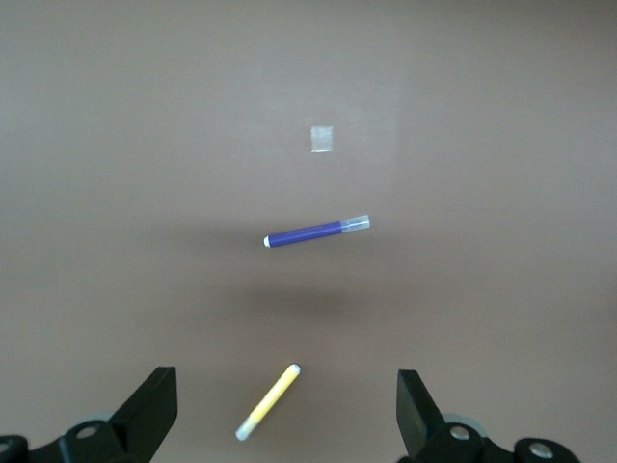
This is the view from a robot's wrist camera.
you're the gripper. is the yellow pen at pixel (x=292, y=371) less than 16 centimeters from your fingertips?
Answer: Nope
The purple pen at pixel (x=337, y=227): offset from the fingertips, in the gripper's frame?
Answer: 43 millimeters to the right, then 46 millimeters up, then 313 millimeters forward
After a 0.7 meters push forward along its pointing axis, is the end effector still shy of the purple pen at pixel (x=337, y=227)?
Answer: Nope
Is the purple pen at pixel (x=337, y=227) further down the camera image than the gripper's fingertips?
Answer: Nope
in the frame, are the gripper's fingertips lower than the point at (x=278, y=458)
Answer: Nope
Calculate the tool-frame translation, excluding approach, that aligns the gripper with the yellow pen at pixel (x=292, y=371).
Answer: 15 millimeters to the left, then 147 millimeters down
